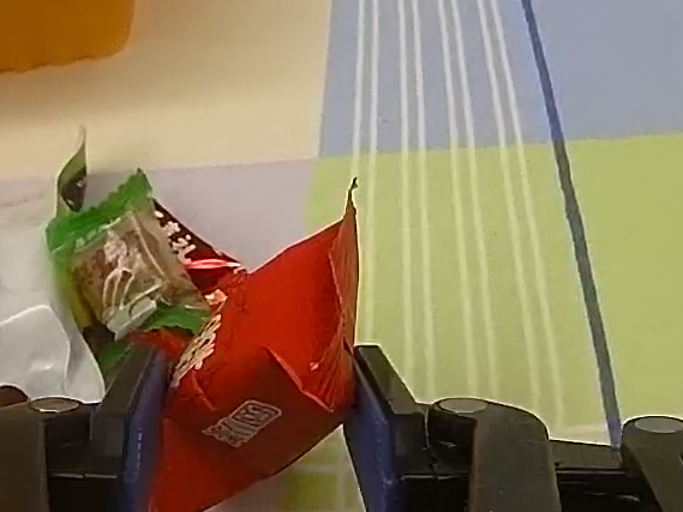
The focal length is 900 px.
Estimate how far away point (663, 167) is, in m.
0.241
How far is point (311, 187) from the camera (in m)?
0.257
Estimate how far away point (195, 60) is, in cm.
31.5
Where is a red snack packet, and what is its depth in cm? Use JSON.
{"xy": [259, 385], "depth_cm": 12.4}
